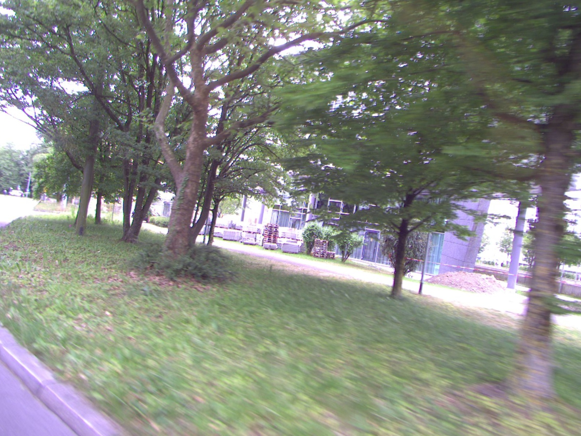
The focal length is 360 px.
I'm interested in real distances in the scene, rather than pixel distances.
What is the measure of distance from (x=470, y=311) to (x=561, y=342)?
3.02 metres

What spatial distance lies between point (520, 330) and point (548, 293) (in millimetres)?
5499

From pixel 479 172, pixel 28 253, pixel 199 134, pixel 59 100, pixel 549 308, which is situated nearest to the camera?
pixel 549 308

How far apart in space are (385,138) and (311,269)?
12314 millimetres

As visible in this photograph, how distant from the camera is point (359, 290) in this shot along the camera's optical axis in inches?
404

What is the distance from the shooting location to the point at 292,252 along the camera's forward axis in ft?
74.9

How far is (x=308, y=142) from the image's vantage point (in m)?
7.97

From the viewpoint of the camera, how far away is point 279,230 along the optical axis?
92.3 ft

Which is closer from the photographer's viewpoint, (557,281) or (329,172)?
(557,281)

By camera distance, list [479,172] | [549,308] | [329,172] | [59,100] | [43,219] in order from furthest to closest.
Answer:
[43,219] > [59,100] > [329,172] > [479,172] > [549,308]

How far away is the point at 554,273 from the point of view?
3.33 meters

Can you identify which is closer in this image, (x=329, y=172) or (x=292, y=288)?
(x=292, y=288)

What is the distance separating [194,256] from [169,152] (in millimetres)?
2441

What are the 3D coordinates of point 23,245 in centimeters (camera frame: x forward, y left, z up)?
(1039, 747, -75)

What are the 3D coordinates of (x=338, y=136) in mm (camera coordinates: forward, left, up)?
(3839, -520, 837)

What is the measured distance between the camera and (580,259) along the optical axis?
3228 mm

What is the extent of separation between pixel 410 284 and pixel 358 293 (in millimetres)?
6512

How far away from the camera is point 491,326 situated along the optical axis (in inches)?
307

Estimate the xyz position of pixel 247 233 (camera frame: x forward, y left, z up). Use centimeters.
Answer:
(2894, 345, -118)

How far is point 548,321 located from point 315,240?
18423 millimetres

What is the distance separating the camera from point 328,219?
38.1 feet

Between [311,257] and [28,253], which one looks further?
[311,257]

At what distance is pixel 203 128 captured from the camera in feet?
27.4
